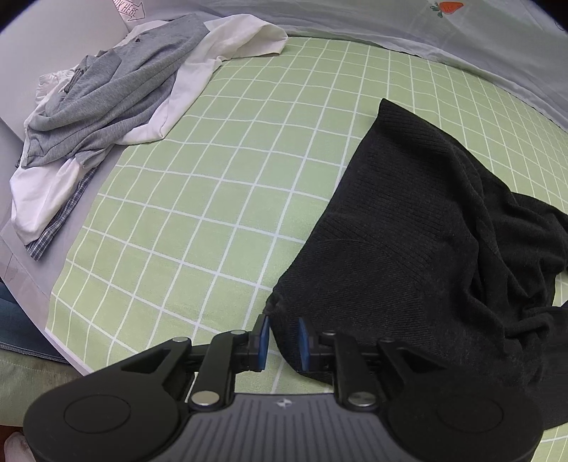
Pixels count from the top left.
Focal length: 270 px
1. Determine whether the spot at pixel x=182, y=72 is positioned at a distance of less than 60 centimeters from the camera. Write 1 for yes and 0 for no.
1
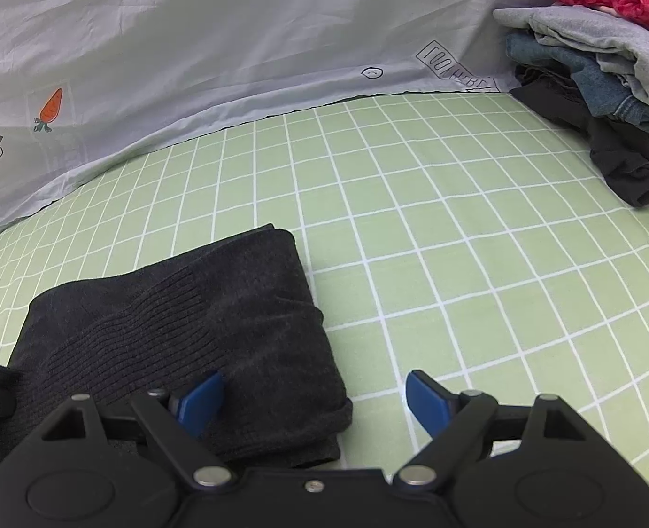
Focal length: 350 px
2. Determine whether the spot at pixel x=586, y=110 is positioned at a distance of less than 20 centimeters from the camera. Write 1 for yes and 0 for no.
0
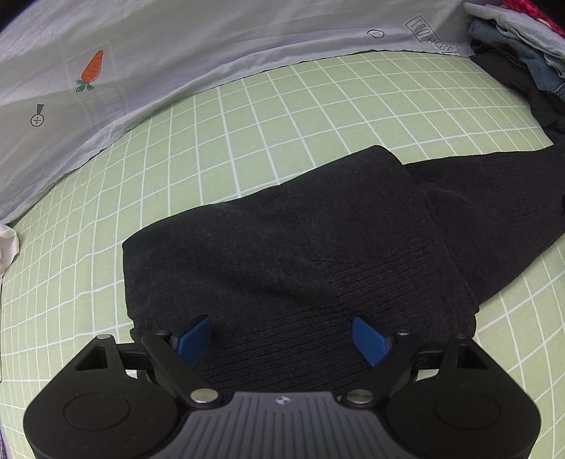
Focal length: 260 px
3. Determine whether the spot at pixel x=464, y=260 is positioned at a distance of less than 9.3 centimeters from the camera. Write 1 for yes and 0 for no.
0
